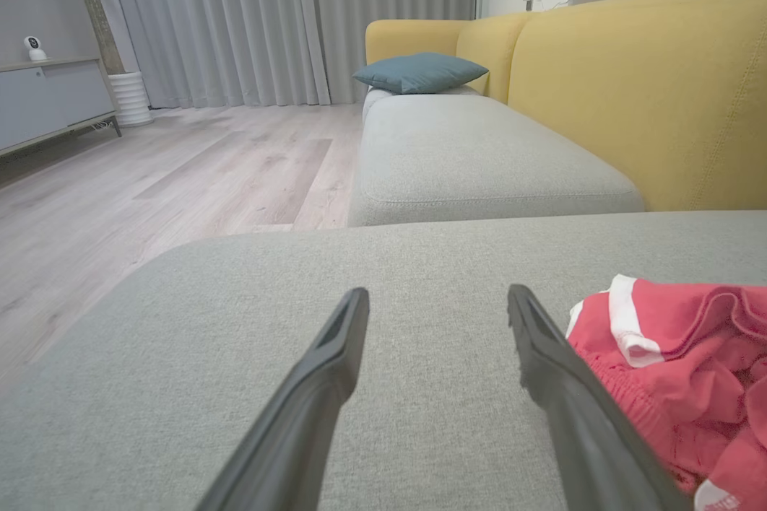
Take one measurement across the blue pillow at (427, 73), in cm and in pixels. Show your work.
Real size ≈ 63.8 cm
Endpoints: (355, 73), (485, 73)
Apparent size = 485 − 355 = 130 px
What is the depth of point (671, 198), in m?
0.666
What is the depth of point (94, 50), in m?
2.349
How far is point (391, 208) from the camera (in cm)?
60.5
